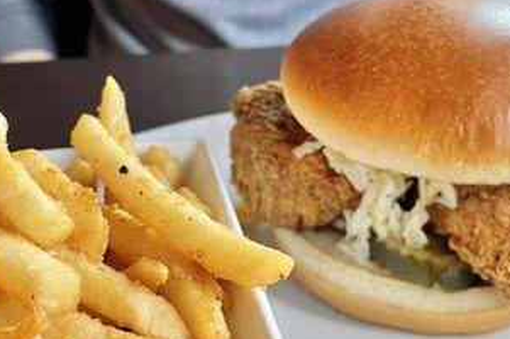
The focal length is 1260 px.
| direct distance the shredded cabbage seen at (382, 204)–the fried chicken fillet seen at (482, 224) | 3.7 centimetres |
| the bottom bun seen at (390, 290) distance from viewpoint | 41.5 centimetres |
